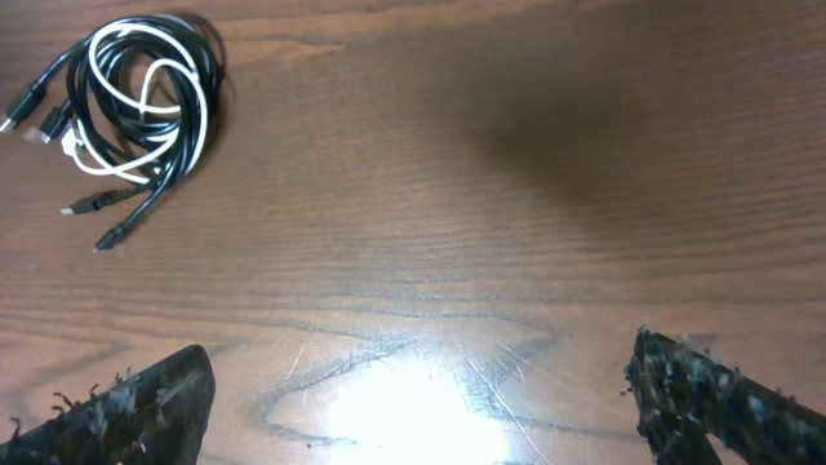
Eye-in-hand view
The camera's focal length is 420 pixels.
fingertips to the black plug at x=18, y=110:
36.7 cm
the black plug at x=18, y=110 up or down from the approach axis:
up
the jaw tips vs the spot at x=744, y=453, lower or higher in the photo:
higher
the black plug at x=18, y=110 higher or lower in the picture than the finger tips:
higher
